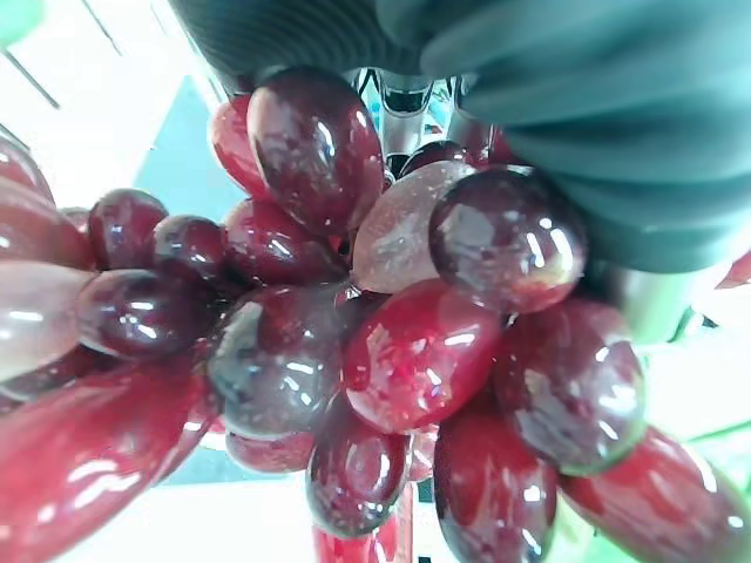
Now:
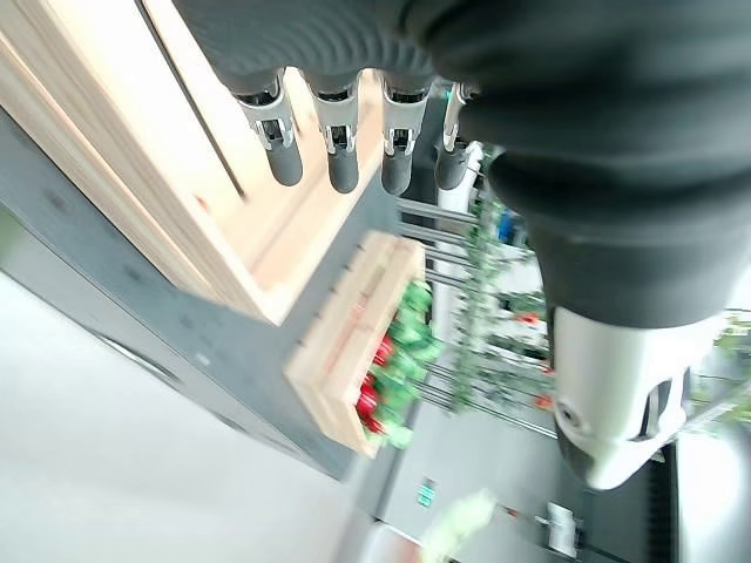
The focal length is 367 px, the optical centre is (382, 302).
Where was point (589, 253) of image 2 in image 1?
on the gripper
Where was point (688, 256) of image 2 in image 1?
moved
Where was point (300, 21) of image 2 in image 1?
moved
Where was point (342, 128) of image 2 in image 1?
moved
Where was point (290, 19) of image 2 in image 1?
moved
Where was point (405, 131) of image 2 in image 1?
moved
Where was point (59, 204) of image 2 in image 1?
out of view
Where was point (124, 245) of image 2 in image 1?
out of view
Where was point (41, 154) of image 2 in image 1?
out of view
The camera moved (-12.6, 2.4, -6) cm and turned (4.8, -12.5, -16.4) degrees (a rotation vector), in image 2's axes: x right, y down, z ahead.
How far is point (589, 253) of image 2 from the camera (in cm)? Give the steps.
In image 1: it moves with the camera, so can't triangulate
Depth by eye ≈ 6.8 cm
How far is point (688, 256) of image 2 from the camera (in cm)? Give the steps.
In image 1: it moved, so can't triangulate
Depth by eye ≈ 6.0 cm
